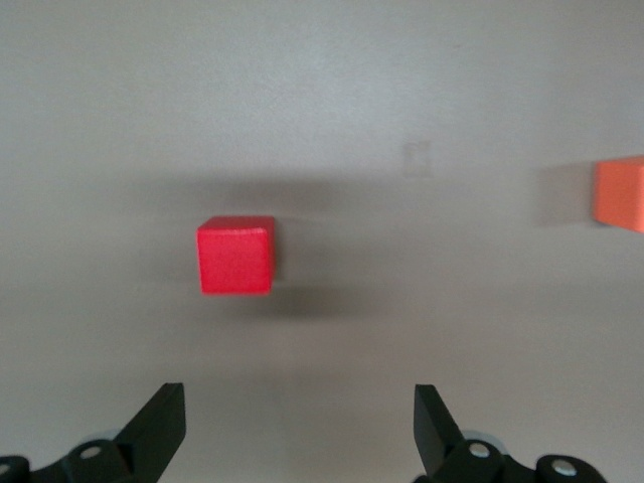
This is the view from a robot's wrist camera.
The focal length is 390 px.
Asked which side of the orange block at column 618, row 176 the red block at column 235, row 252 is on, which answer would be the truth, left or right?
left
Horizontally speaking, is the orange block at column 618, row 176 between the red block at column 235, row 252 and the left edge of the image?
no
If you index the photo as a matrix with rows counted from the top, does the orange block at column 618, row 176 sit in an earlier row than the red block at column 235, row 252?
yes
